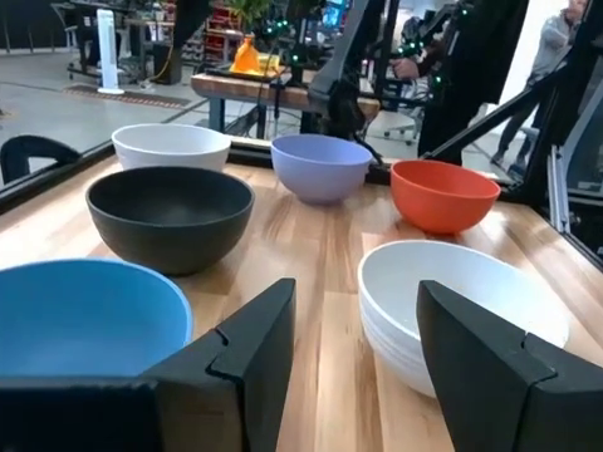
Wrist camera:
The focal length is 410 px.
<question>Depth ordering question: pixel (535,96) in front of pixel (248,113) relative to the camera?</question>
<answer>Yes</answer>
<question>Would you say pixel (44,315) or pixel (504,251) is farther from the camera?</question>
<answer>Pixel (504,251)</answer>
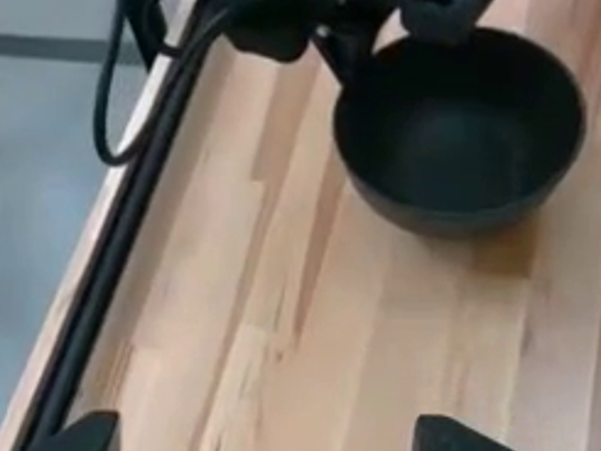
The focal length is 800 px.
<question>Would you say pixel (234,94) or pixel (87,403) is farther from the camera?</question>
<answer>Pixel (234,94)</answer>
